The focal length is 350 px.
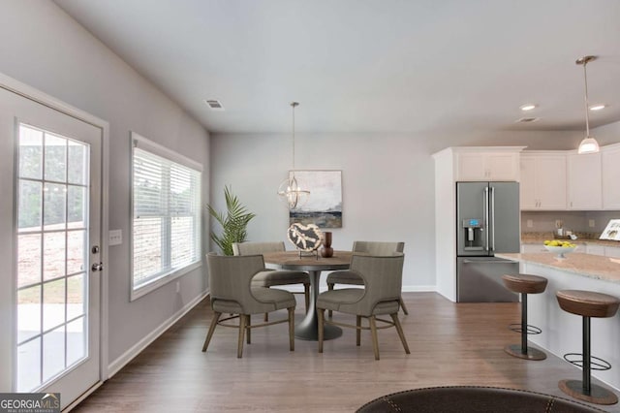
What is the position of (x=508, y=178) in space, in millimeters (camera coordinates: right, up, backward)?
(2875, 401, -5070)

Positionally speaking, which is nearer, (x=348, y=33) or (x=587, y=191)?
(x=348, y=33)

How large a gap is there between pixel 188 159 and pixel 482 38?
357 centimetres

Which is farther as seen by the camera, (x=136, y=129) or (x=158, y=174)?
(x=158, y=174)

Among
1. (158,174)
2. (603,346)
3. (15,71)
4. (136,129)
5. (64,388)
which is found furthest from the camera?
(158,174)

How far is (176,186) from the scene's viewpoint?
438 cm

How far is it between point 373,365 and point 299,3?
275 cm

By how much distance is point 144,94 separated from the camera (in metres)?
3.39

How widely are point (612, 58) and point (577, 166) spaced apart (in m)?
2.78

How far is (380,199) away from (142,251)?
11.9 ft

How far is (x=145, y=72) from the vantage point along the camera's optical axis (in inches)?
127

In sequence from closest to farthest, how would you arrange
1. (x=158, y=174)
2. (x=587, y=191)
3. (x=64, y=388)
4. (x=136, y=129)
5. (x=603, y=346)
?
(x=64, y=388) → (x=603, y=346) → (x=136, y=129) → (x=158, y=174) → (x=587, y=191)

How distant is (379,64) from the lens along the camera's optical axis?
3088 mm

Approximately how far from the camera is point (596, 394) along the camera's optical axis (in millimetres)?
2412

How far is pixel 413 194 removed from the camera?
5684mm

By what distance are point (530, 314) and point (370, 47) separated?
303cm

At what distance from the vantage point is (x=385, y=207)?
5695mm

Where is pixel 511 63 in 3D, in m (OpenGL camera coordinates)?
(1.77, 1.25, -3.06)

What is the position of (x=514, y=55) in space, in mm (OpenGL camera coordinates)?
(1706, 1254, -2908)

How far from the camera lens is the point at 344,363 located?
297 cm

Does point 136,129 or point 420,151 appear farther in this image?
point 420,151

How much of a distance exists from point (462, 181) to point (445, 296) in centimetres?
173

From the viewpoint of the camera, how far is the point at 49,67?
2.12 meters
